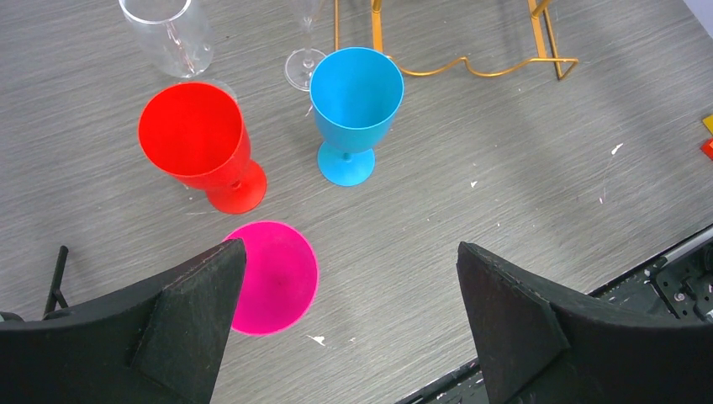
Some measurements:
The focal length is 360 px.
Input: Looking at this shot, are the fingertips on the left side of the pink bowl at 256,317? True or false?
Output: false
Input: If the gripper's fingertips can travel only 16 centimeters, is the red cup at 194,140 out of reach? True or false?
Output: true
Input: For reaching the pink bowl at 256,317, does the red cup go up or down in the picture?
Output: down
